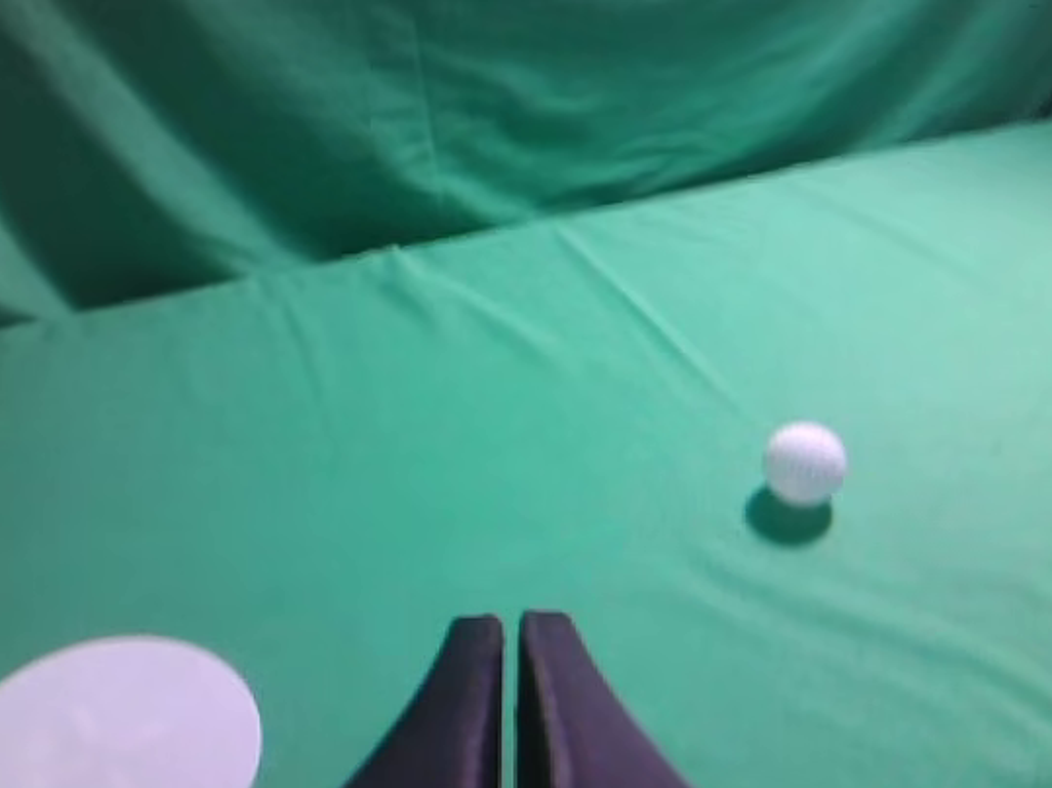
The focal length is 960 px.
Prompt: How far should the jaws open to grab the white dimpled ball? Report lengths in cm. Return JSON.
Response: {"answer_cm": 3.7}

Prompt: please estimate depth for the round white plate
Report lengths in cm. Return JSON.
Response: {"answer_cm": 37.6}

